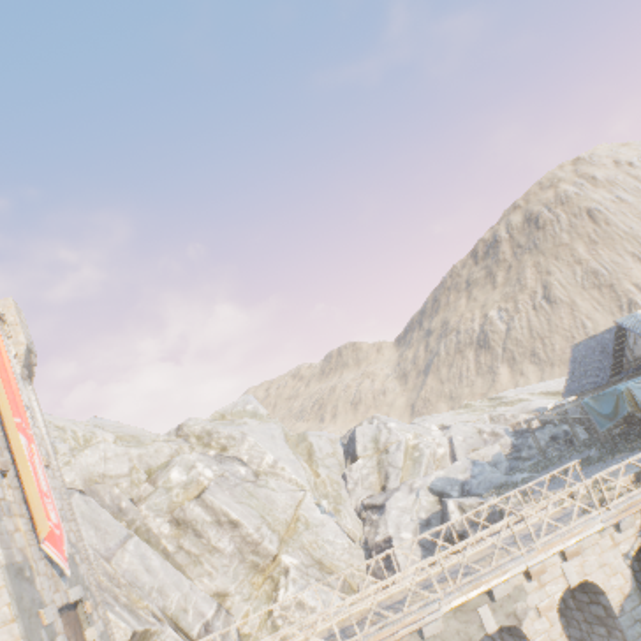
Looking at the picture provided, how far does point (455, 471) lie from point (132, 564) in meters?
20.7

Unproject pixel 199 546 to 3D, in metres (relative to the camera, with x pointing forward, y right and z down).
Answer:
(28.95, -6.36, 12.17)

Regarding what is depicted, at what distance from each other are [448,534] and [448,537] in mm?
325

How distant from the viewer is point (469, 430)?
139ft

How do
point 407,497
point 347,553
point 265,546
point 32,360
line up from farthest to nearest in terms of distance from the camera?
1. point 407,497
2. point 347,553
3. point 265,546
4. point 32,360

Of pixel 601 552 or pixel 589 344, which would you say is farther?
pixel 589 344

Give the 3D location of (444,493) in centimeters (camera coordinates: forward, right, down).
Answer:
(3391, 779, 1101)

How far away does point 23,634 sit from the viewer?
36.2 ft

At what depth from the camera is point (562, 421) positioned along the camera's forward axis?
1634 inches

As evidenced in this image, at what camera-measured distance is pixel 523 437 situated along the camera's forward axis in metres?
40.0

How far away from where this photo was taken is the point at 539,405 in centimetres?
4686

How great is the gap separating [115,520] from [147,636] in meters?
6.32

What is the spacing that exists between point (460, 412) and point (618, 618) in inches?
1537

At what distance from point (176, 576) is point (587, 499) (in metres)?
18.6

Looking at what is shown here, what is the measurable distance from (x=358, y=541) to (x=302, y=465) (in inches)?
250

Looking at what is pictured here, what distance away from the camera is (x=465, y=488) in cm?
3375

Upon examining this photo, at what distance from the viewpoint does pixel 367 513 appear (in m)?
34.8

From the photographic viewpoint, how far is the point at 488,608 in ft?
50.3

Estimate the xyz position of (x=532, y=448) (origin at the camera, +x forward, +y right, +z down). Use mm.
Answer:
(38313, 14950, 9182)

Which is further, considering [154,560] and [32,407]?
[154,560]

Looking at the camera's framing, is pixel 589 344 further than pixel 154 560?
Yes

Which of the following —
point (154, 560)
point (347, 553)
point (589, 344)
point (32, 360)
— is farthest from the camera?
point (589, 344)

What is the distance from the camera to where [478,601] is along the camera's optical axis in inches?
607
